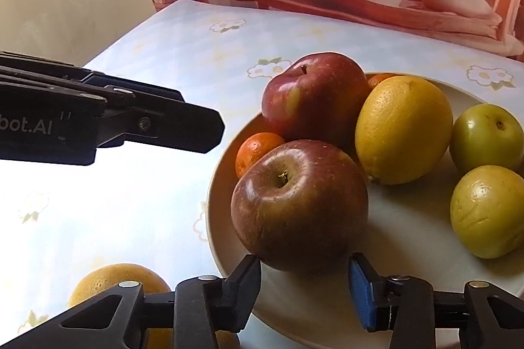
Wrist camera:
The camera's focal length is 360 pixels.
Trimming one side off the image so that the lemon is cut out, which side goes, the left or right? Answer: Right
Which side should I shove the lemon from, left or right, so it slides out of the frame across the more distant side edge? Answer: Right
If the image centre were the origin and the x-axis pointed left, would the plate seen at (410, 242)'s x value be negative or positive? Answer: Negative
